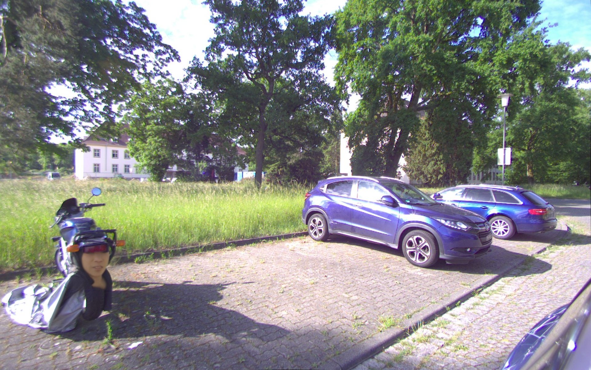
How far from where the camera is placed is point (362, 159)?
93.1ft

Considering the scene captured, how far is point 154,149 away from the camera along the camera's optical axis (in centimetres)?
4662

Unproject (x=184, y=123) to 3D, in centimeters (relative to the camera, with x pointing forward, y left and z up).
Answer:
(5266, 1841, 956)

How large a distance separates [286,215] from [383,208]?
3386 mm

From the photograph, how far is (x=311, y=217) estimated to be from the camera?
7658mm

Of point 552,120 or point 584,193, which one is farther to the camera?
point 552,120

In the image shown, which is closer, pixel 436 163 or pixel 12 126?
pixel 12 126

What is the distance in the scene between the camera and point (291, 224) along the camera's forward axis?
846 cm

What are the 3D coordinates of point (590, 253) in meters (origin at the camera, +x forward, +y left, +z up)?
(6.80, -6.64, -1.53)

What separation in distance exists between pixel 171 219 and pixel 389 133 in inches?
847

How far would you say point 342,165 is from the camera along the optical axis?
223ft

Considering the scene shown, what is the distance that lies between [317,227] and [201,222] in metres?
2.82

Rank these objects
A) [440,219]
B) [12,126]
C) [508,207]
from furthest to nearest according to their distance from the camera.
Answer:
[12,126], [508,207], [440,219]

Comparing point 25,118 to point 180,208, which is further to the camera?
point 25,118

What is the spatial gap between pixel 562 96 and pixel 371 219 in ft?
185

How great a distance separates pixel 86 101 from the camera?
23209mm

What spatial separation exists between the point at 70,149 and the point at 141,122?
2349cm

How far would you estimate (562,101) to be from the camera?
150 ft

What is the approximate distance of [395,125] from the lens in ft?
79.2

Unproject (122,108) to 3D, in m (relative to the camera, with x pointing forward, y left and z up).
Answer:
(45.07, 25.00, 10.39)

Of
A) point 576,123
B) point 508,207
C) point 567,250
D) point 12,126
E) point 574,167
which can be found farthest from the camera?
point 574,167

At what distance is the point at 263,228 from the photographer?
304 inches

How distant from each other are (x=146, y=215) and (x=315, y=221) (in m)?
3.85
